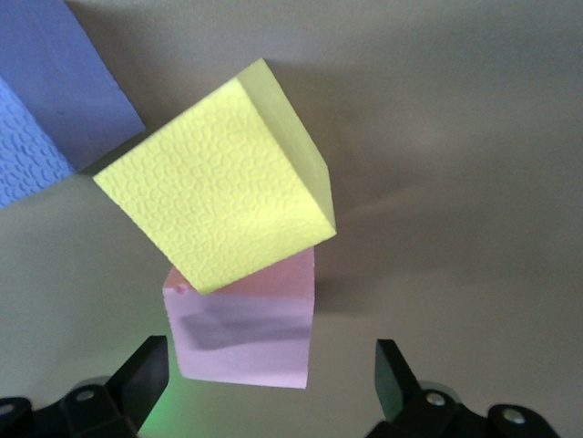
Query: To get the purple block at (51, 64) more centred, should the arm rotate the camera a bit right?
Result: no
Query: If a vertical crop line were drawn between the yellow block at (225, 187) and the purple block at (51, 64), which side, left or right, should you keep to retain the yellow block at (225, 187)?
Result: right
